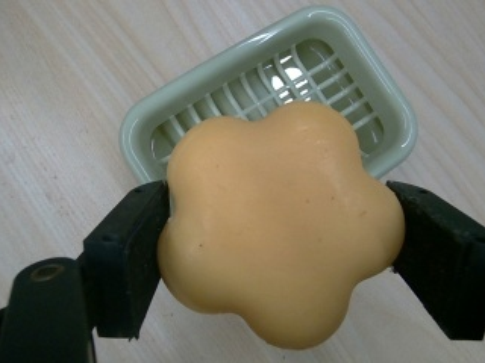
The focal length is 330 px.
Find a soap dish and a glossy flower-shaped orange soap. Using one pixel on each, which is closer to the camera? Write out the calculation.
Soap dish: at (306, 61), depth ≈ 17.0 cm
Glossy flower-shaped orange soap: at (284, 230), depth ≈ 7.5 cm
Depths: 7.5 < 17.0
Closer: glossy flower-shaped orange soap
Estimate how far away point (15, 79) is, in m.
0.169
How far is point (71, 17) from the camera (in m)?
0.175
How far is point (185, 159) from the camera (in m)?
0.079
